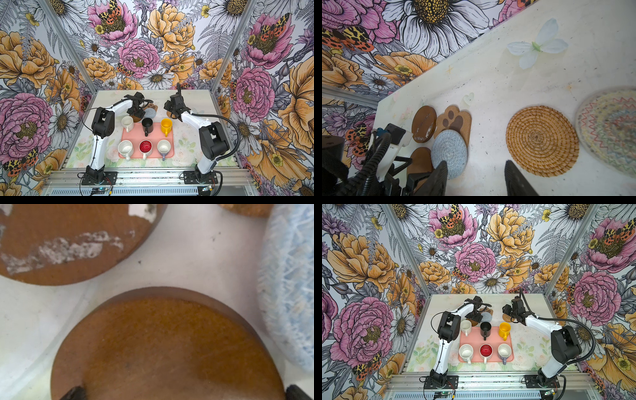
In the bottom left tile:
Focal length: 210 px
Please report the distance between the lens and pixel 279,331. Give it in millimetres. 71 millimetres, roughly.
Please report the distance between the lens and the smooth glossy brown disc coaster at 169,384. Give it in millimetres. 95 millimetres, roughly.
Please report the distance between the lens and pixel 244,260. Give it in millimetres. 80 millimetres, roughly.
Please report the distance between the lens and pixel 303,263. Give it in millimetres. 61 millimetres, roughly.
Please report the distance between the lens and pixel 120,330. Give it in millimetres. 90 millimetres, roughly.
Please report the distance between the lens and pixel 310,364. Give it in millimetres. 77 millimetres, roughly.
